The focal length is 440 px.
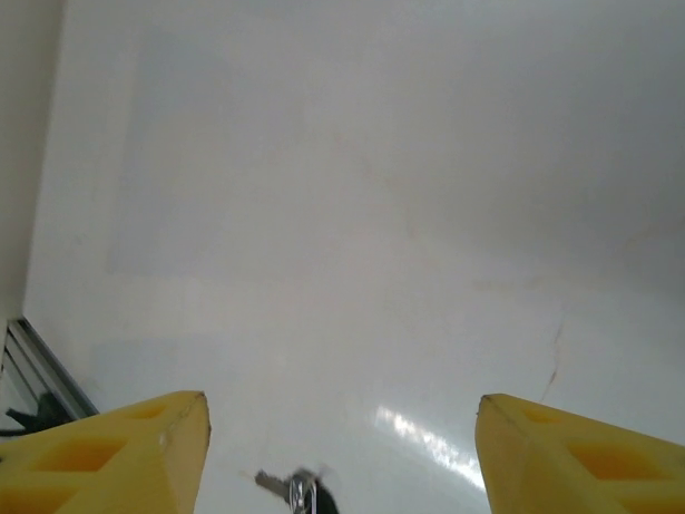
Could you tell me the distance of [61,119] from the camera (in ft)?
1.770

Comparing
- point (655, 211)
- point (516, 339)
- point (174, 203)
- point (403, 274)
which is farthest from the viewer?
point (174, 203)

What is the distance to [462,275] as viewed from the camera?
179 mm

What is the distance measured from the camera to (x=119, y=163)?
16.19 inches

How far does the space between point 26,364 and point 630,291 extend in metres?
0.677

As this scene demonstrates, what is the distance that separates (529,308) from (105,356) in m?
0.391

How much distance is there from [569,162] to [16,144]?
0.707 metres

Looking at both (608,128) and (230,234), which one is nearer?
(608,128)

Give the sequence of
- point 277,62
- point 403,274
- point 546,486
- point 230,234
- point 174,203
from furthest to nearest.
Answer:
point 174,203 > point 230,234 > point 277,62 > point 403,274 > point 546,486

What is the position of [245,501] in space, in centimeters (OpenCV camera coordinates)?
(-5.8, 14.7, 26.0)

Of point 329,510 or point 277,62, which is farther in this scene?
point 277,62

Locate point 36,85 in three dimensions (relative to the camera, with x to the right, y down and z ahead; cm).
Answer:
(-42.9, -24.0, 60.1)

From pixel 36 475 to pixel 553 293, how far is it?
15.3cm

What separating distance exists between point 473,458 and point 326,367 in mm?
83

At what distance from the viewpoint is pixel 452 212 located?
0.183 meters

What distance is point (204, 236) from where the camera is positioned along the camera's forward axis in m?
0.307

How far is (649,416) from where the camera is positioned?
135 millimetres

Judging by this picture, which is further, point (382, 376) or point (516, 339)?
point (382, 376)

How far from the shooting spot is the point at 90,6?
49.4 cm

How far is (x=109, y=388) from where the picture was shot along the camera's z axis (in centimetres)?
39.7

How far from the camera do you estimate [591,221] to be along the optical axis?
0.149 metres

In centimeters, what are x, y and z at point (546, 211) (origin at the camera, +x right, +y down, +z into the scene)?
(7.4, -1.7, 15.9)

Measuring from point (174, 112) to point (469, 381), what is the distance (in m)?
0.303
